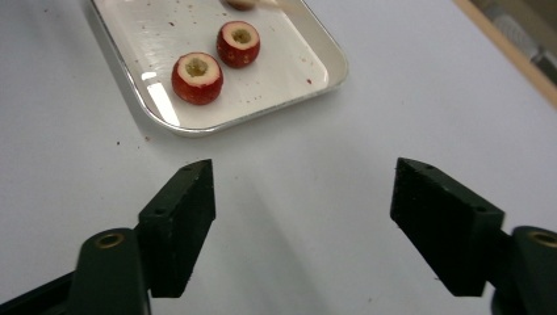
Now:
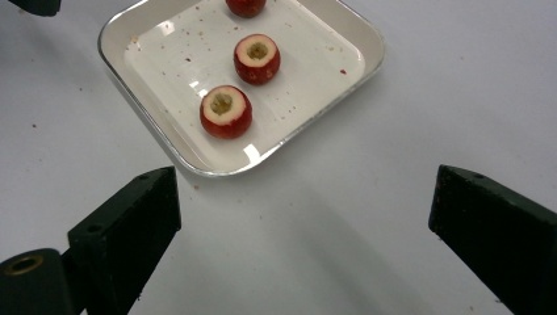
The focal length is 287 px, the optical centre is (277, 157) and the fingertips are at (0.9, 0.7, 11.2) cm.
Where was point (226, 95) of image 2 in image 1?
[203, 61]
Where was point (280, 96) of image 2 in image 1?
[250, 83]
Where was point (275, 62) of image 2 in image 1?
[254, 51]
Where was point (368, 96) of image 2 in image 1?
[325, 107]
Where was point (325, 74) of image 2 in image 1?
[293, 78]
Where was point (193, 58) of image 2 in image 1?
[177, 24]
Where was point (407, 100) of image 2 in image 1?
[355, 120]
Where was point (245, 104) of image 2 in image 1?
[218, 74]
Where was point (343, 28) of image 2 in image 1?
[317, 47]
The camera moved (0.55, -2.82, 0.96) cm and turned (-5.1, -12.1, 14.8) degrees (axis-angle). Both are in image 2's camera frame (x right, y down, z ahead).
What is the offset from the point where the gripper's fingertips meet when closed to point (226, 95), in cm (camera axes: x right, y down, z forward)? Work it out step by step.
Match in image 1: (203, 61)
Lens distortion: small
Corrected for the turn = (203, 61) rotated by (5.1, 12.1, -14.8) degrees = (238, 51)
Parallax in y = 51 − 95 = -44 px
Pixels from centre = 51 − 157 = -106 px
Depth = (focal length × move down − pixels from centre × move ahead) / parallax = (287 × (-2.82) − (-106) × 0.96) / (-44) = (-809.34 − (-101.76)) / (-44) = -707.58 / (-44) = 16.1 cm
Right of the camera = (x − centre x) × depth / focal length = (226 − 277) × 16.1 / 287 = -2.9 cm
Down from the camera = (y − centre y) × depth / focal length = (95 − 157) × 16.1 / 287 = -3.5 cm
From the fingertips = (right, down, depth) − fingertips = (-2.9, -3.5, 16.1) − (0.9, 0.7, 11.2) = (-3.8, -4.2, 4.9) cm
Is that point where the fingertips would close? no
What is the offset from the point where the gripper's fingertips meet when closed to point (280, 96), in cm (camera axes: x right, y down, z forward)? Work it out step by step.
Match in image 1: (250, 83)
Lens distortion: small
Corrected for the turn = (250, 83) rotated by (5.1, 12.1, -14.8) degrees = (288, 57)
Parallax in y = 57 − 96 = -39 px
Pixels from centre = 57 − 157 = -100 px
Depth = (focal length × move down − pixels from centre × move ahead) / parallax = (287 × (-2.82) − (-100) × 0.96) / (-39) = (-809.34 − (-96)) / (-39) = -713.34 / (-39) = 18.3 cm
Right of the camera = (x − centre x) × depth / focal length = (280 − 277) × 18.3 / 287 = 0.2 cm
Down from the camera = (y − centre y) × depth / focal length = (96 − 157) × 18.3 / 287 = -3.9 cm
From the fingertips = (right, down, depth) − fingertips = (0.2, -3.9, 18.3) − (0.9, 0.7, 11.2) = (-0.7, -4.6, 7.1) cm
Is that point where the fingertips would close? no
